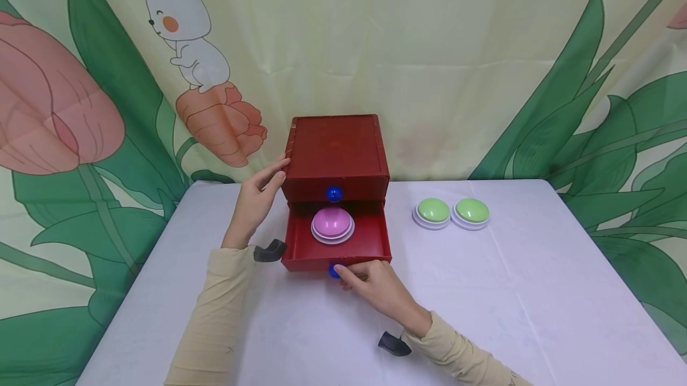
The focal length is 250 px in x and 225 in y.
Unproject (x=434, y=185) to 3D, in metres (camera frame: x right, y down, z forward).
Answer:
(0.257, -0.023, 0.687)

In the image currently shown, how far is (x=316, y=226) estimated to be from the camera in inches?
19.09

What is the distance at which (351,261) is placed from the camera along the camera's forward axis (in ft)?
1.37

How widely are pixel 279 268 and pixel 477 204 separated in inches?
19.16

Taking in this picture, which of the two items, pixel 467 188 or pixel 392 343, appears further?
pixel 467 188

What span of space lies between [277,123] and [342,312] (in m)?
0.47

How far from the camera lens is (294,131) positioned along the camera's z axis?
1.685ft

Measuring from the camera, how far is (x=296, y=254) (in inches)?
18.90

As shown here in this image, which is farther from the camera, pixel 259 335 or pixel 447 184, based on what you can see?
pixel 447 184

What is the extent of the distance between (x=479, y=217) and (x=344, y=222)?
1.100ft

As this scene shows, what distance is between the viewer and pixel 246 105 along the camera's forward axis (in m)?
0.58

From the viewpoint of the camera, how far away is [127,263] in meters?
0.56

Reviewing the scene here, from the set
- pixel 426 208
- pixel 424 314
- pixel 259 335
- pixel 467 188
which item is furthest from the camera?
pixel 467 188

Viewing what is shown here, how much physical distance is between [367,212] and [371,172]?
0.429ft

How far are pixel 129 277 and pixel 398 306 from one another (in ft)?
1.90

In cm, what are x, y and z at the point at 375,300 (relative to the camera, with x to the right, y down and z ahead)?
(5.1, 17.3, 36.3)

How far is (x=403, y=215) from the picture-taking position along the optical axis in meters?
0.61

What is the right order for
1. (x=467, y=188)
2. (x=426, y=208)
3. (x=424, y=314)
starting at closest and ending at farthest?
(x=424, y=314) → (x=426, y=208) → (x=467, y=188)

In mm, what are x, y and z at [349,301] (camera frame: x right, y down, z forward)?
(19, 235, 494)

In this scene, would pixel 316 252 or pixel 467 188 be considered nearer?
pixel 316 252

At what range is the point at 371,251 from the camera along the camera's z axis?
0.50m

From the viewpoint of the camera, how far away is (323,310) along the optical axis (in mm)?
482

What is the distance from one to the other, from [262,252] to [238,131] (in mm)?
395
